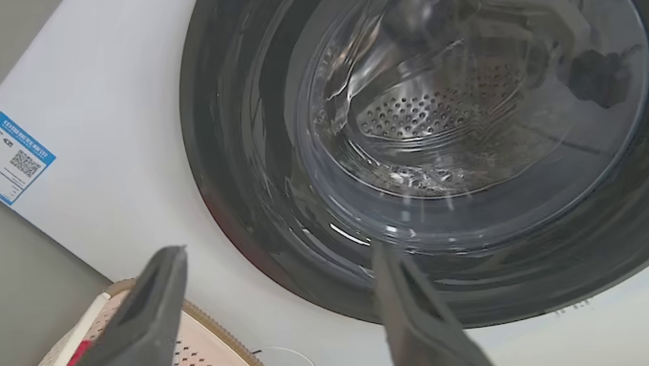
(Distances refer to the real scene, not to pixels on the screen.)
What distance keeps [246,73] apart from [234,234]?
17.9 cm

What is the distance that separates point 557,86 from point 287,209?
0.282 metres

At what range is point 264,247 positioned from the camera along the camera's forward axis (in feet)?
1.657

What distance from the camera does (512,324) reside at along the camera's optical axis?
57.1 centimetres

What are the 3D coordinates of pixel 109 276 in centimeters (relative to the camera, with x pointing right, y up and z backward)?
(-28.7, -12.5, -59.9)

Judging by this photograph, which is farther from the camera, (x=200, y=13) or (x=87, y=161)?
(x=87, y=161)

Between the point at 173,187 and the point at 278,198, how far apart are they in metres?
0.123

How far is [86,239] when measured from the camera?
562 millimetres

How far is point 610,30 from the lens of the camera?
1.301ft

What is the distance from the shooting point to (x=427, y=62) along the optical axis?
0.452 meters

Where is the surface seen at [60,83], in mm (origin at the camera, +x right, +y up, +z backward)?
(-258, 97, -438)

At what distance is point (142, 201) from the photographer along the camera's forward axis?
51.9 cm

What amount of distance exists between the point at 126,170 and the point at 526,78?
1.358 ft

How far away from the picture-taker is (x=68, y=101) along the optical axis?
44.9 centimetres

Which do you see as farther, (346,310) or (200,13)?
(346,310)

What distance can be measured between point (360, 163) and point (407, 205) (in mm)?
76

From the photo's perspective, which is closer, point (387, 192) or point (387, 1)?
point (387, 1)

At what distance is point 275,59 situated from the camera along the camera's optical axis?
0.398 meters

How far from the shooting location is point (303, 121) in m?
0.452

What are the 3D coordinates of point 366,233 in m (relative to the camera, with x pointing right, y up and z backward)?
(0.045, -0.055, -0.517)

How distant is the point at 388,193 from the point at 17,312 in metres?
0.435
